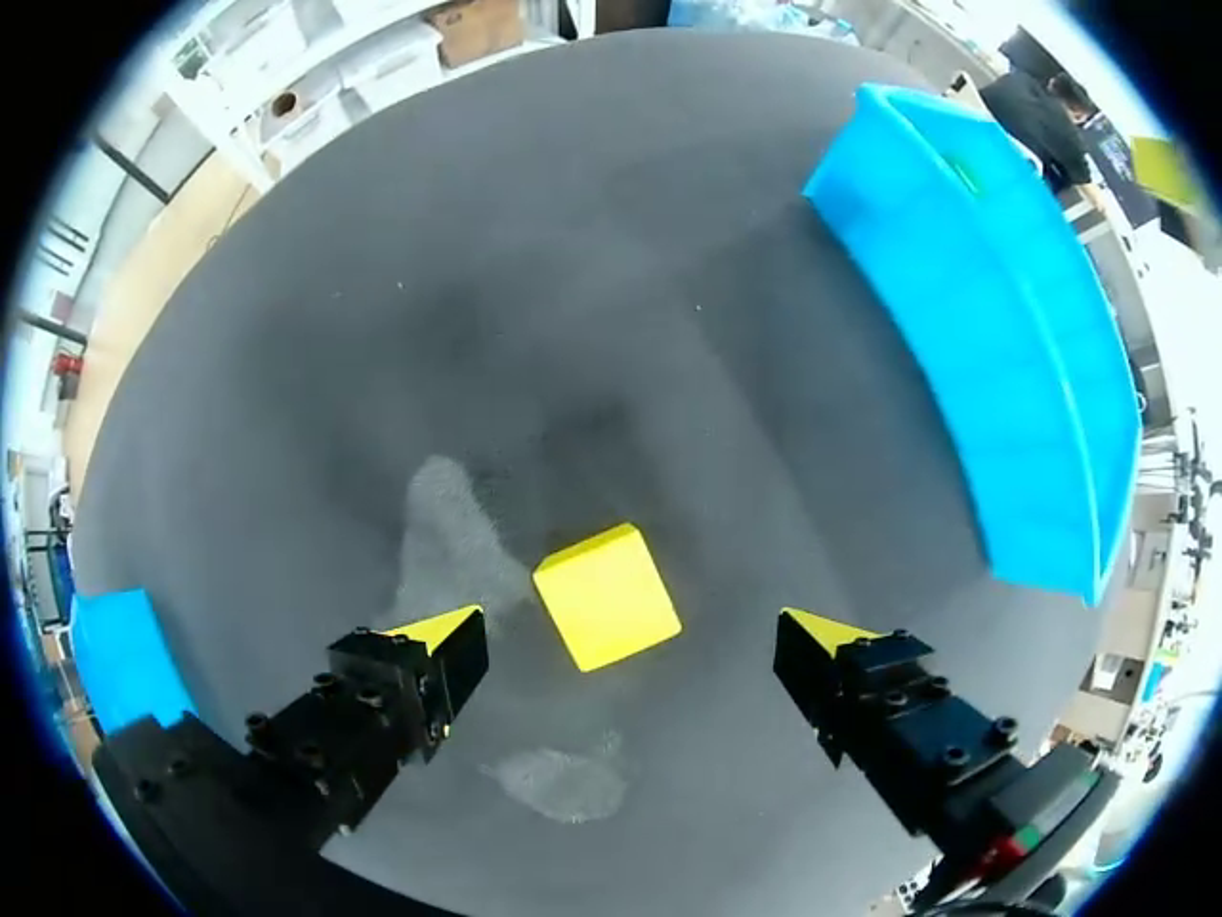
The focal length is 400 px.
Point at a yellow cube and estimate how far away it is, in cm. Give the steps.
Pixel: (600, 587)
Opposite edges: (554, 622), (657, 575)
Apparent size = sqrt((657 - 554)^2 + (622 - 575)^2) = 113 px
True size: about 3.0 cm
Depth = focal length * true size / apparent size = 400 * 3.0 / 113 = 10.6 cm
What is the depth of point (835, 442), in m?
0.141
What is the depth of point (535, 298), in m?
0.135
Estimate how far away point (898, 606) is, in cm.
14.0
